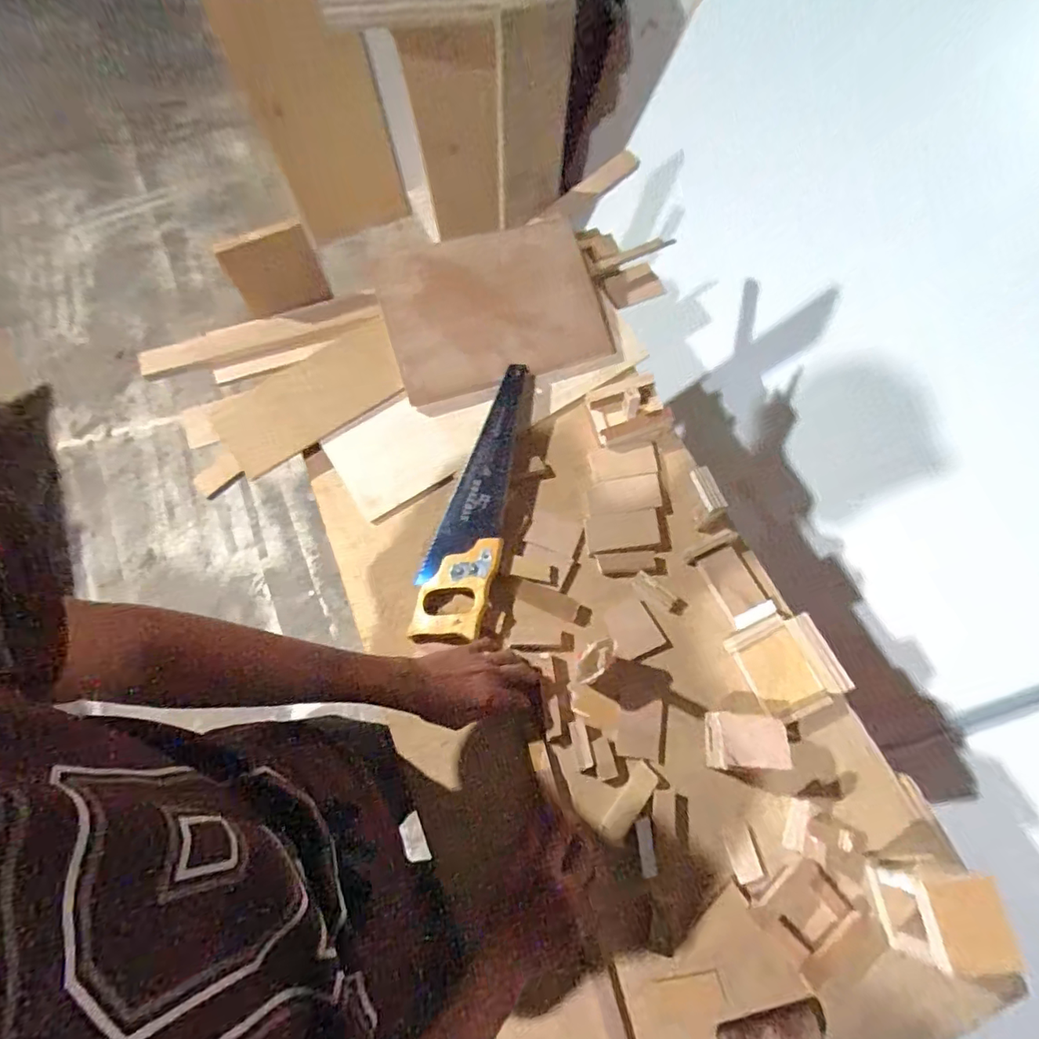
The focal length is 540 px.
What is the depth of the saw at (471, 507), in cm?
73.9
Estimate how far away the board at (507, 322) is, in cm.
78.3
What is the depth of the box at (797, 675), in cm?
63.9
